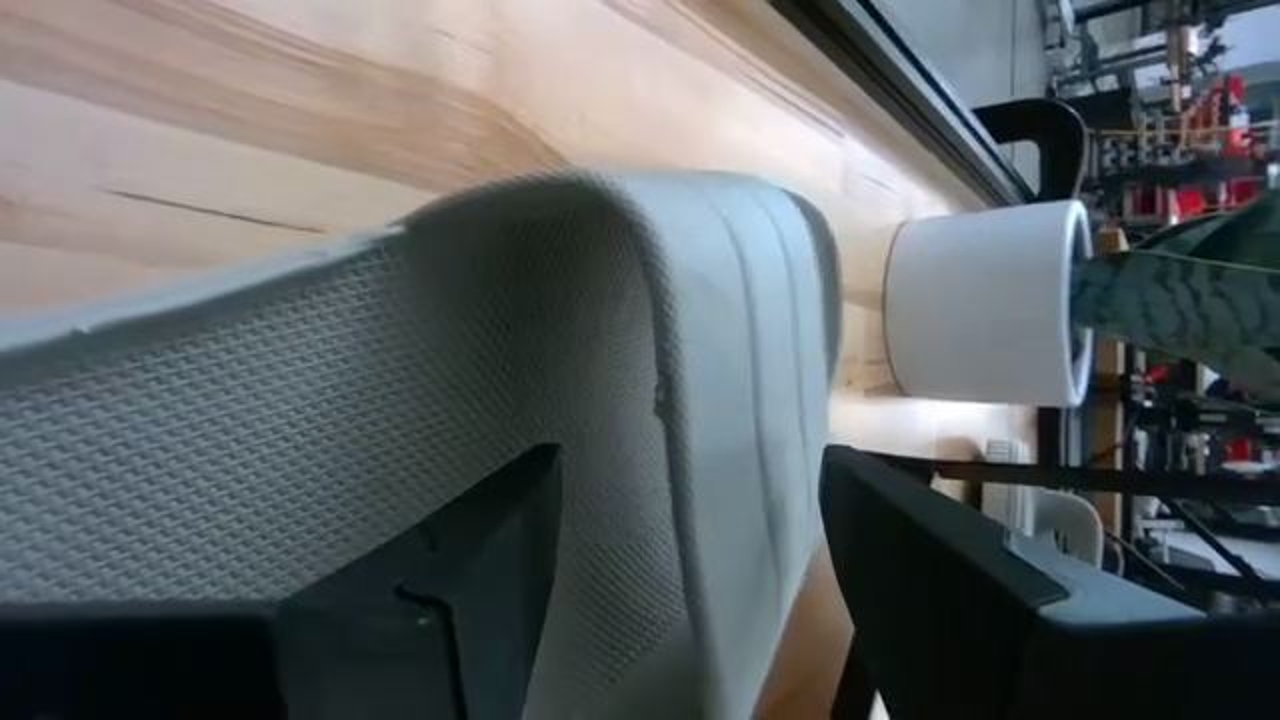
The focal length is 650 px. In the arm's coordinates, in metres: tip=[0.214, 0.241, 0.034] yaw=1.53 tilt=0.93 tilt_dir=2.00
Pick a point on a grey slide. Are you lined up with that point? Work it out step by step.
Grey slide: pixel (261, 411)
Where the gripper would land if lowered straight down: (704, 477)
Error right in the picture ~ -0.055 m
Error up in the picture ~ 0.013 m
Picture right, in the arm's axes = (cos(yaw), sin(yaw)) = (cos(1.53), sin(1.53)) = (0.041, 0.999)
Picture up, in the arm's axes = (-sin(yaw), cos(yaw)) = (-0.999, 0.041)
Move = error right * picture right + error up * picture up = -0.055 * (0.041, 0.999) + 0.013 * (-0.999, 0.041) = (-0.015, -0.054) m
New position = tip + move = (0.214, 0.241) + (-0.015, -0.054) = (0.199, 0.187) m
Length of the move = sqrt((-0.015)**2 + (-0.054)**2) = 0.056 m
Lined up (within 0.02 m)? 0.056 >= 0.02, so no
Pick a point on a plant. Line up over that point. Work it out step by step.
Plant: pixel (1181, 297)
Where the gripper would land if lowered straight down: (704, 477)
Error right in the picture ~ 0.240 m
Error up in the picture ~ 0.049 m
Picture right, in the arm's axes = (cos(yaw), sin(yaw)) = (cos(1.53), sin(1.53)) = (0.041, 0.999)
Picture up, in the arm's axes = (-sin(yaw), cos(yaw)) = (-0.999, 0.041)
Move = error right * picture right + error up * picture up = 0.240 * (0.041, 0.999) + 0.049 * (-0.999, 0.041) = (-0.039, 0.242) m
New position = tip + move = (0.214, 0.241) + (-0.039, 0.242) = (0.175, 0.483) m
Length of the move = sqrt((-0.039)**2 + 0.242**2) = 0.245 m
Lined up before moving (within 0.02 m)? 0.245 >= 0.02, so no
